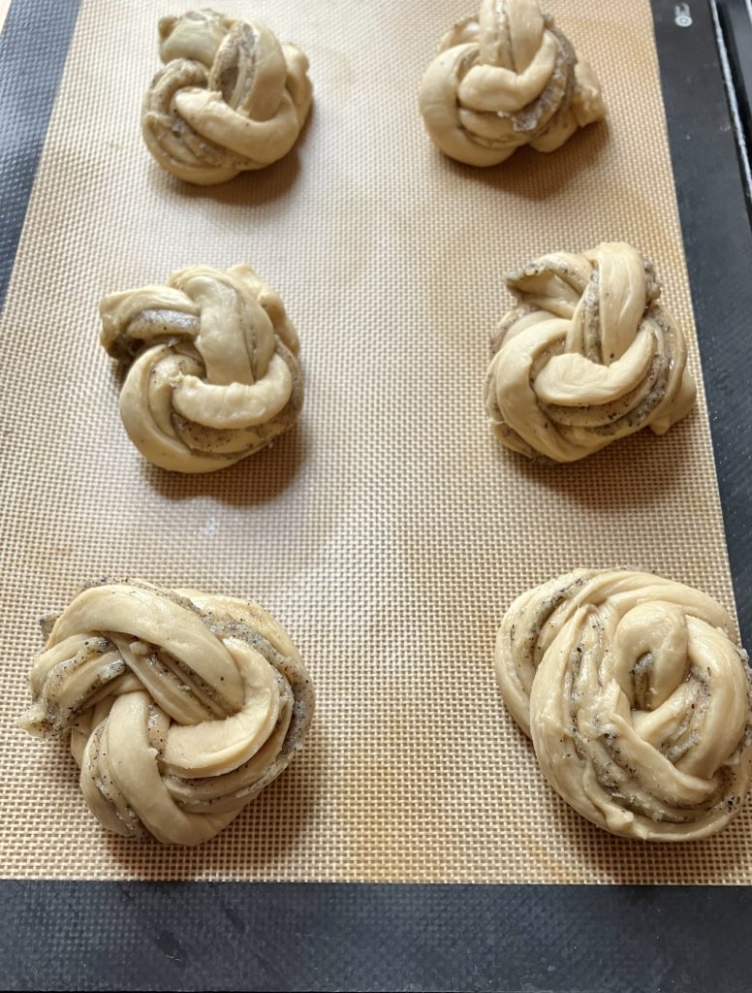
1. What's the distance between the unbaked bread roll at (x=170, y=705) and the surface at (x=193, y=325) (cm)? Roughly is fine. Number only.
15
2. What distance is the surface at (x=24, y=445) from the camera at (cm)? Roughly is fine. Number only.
48
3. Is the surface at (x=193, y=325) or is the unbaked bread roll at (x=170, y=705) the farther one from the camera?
surface at (x=193, y=325)
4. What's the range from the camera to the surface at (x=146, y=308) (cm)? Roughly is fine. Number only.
47
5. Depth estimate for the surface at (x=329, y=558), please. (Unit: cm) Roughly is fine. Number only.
47
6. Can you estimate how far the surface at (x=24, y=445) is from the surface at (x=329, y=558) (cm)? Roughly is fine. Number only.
13
